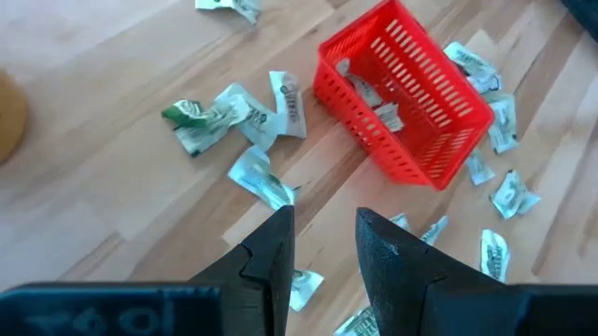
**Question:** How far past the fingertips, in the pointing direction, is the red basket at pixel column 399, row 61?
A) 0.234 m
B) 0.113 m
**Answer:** A

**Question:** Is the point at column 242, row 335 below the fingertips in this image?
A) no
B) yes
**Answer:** B

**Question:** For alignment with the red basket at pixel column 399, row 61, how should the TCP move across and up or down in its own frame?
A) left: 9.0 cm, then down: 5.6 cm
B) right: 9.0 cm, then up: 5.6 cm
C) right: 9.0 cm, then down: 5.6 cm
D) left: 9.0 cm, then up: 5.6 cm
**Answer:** B

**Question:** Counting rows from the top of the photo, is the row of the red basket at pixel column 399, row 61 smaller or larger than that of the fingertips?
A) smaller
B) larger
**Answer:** A

